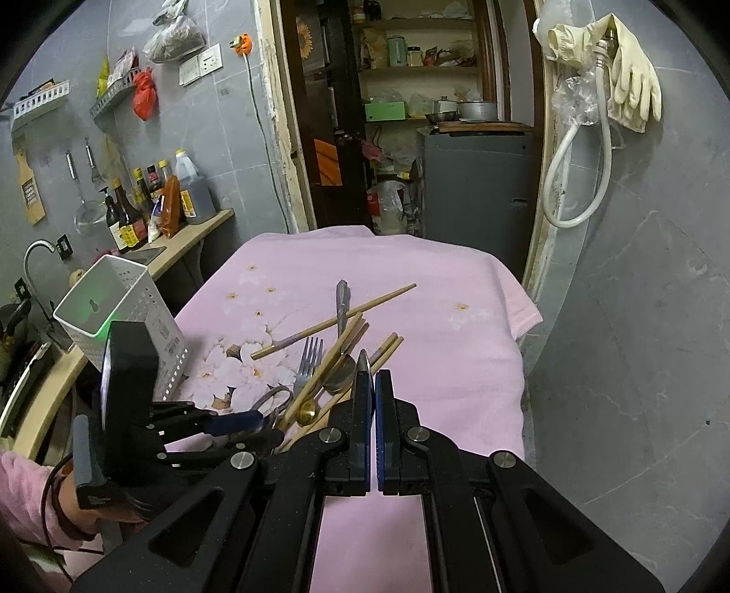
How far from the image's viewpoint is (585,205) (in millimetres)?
528

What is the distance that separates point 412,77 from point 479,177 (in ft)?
3.76

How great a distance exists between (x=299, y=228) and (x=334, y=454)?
0.81 metres

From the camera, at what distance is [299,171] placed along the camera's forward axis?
0.72 m

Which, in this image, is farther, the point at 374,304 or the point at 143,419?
the point at 374,304

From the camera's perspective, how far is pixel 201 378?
11.52 inches

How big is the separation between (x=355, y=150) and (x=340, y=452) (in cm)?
151.4

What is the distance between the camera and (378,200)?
1561 mm

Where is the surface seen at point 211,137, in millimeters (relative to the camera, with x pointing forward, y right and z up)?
(632, -466, 509)

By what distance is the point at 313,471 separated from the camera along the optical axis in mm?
63

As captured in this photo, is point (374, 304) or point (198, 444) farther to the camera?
point (374, 304)

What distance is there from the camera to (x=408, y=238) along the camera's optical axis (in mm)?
467

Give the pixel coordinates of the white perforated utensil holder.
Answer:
[123,315]

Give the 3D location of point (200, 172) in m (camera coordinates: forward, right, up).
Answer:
(0.713, -0.537, 0.437)

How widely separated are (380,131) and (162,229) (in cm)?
157.5

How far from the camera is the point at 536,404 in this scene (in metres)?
0.89

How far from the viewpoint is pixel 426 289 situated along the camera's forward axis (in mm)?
375

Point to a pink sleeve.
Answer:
(18, 493)

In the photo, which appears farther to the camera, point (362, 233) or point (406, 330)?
point (362, 233)
